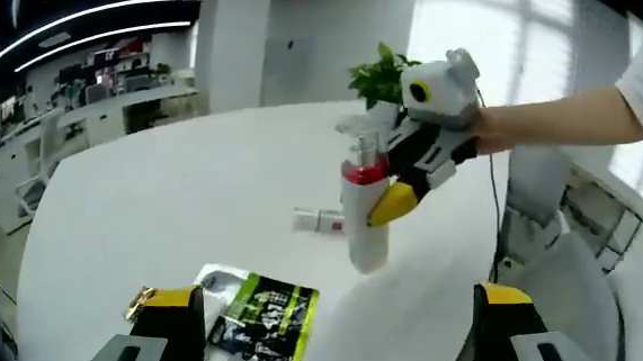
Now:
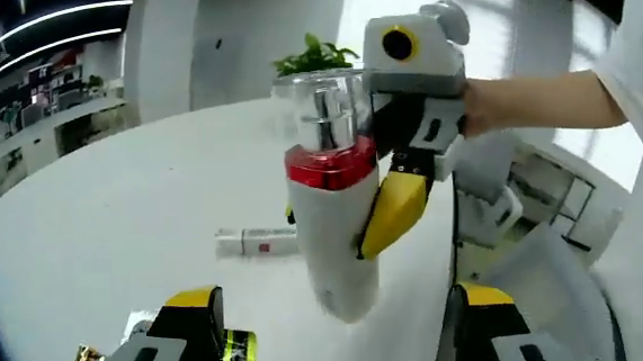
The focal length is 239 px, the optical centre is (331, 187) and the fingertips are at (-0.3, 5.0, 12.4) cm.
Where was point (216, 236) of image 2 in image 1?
[295, 211]
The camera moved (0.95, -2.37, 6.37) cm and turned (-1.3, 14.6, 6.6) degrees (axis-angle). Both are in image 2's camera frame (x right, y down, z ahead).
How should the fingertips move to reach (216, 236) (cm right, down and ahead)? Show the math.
Same point in image 1: (295, 211)
Lens distortion: too large to triangulate
Estimated depth ≈ 29.1 cm
Right of the camera ≈ -15.6 cm
Down from the camera ≈ 6.7 cm
Offset = (right, down, depth) - fingertips = (-15.6, 6.7, 29.1) - (-0.3, 5.0, 12.4) = (-15.3, 1.7, 16.7) cm
Between the fingers? no
